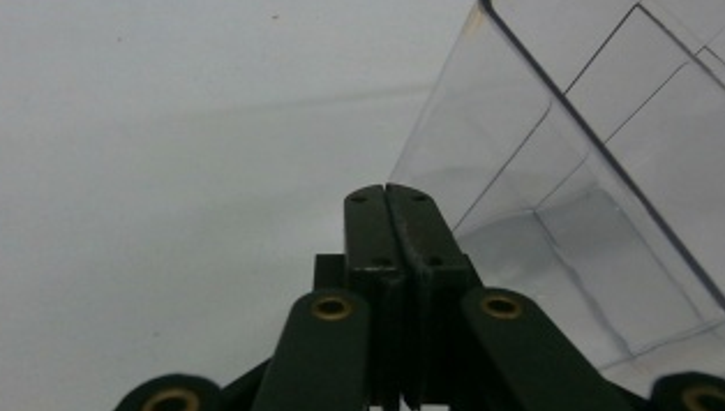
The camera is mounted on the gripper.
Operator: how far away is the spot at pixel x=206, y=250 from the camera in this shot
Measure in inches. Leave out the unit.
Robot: 6.0
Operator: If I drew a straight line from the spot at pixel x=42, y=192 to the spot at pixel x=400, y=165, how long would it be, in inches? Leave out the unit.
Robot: 4.7
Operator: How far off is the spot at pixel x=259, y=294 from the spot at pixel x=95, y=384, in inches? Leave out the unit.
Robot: 1.9
